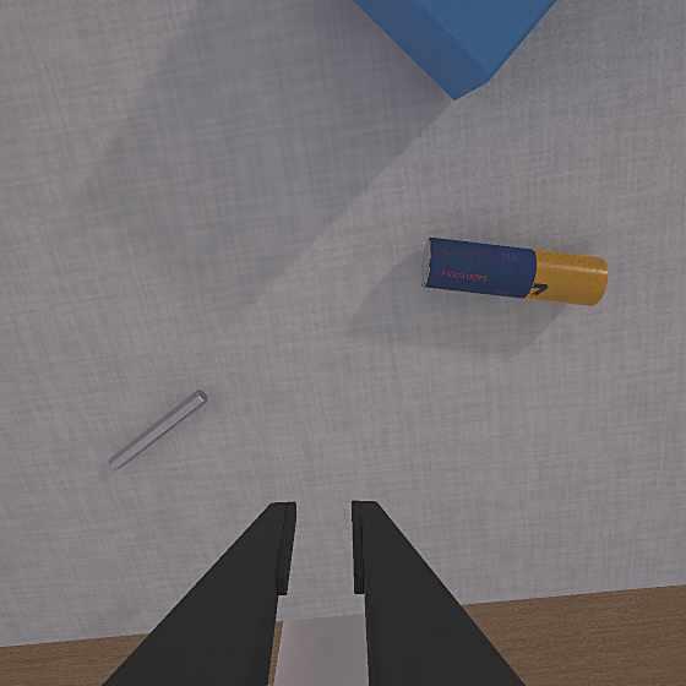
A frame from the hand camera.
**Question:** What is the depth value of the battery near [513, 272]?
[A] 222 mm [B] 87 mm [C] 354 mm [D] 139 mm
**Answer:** D

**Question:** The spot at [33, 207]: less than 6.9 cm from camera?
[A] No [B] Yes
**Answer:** A

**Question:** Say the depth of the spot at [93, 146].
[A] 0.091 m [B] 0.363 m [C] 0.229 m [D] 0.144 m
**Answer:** D

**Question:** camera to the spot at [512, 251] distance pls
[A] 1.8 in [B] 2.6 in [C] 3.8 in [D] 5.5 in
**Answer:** D

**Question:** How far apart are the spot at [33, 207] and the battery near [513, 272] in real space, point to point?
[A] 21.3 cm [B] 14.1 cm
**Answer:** B

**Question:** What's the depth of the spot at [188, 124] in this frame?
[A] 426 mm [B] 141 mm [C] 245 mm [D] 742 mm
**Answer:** B

